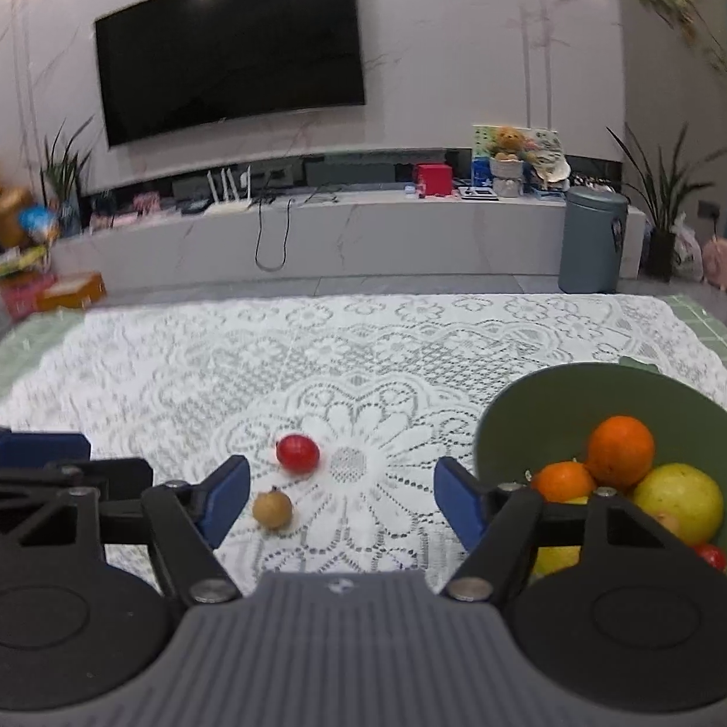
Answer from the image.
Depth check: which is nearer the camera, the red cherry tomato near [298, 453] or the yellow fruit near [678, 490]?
the yellow fruit
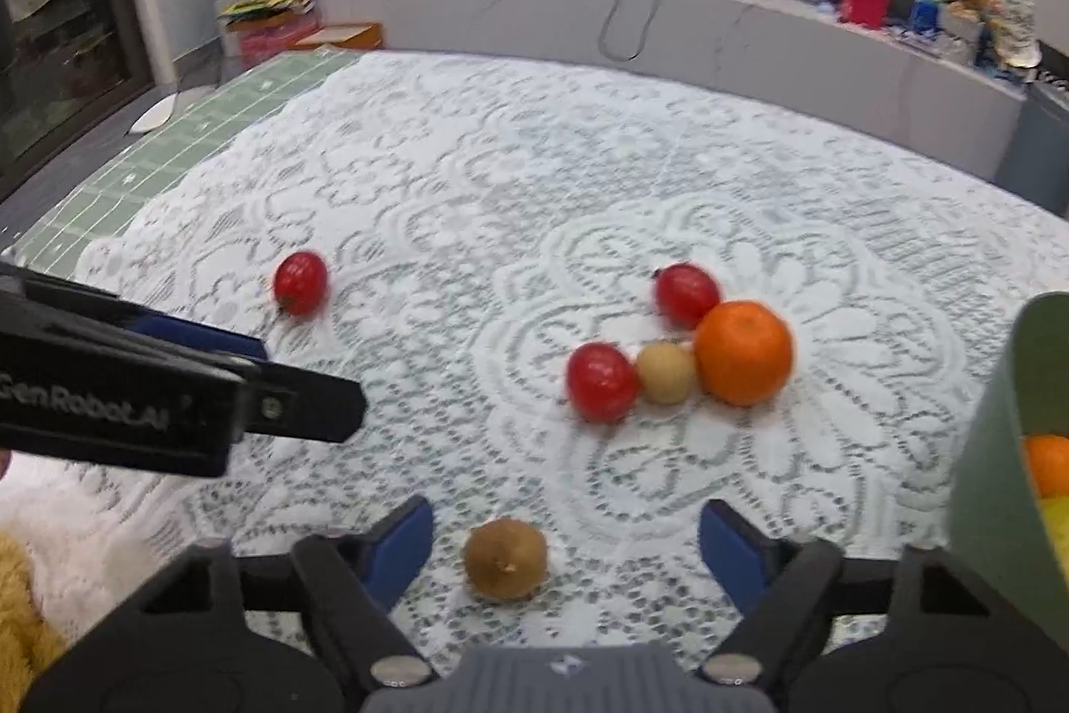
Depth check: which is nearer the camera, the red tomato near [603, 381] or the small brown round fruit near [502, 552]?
the small brown round fruit
